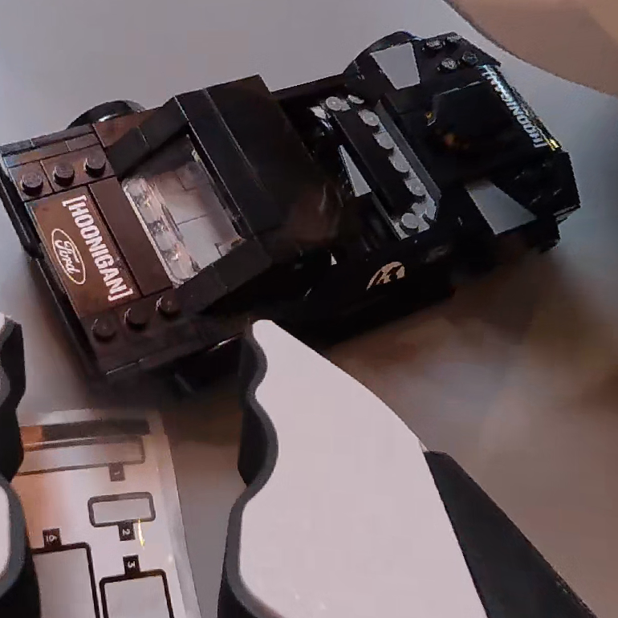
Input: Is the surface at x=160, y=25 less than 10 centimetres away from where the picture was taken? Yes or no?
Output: No
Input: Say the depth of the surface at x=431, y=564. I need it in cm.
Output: ~7.9 centimetres
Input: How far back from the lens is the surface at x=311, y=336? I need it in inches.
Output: ~7.2 inches
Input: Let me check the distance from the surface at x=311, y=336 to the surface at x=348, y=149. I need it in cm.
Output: ~5.1 centimetres
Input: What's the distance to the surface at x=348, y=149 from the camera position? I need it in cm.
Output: ~18.7 centimetres
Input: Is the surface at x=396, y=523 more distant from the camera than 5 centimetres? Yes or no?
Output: Yes
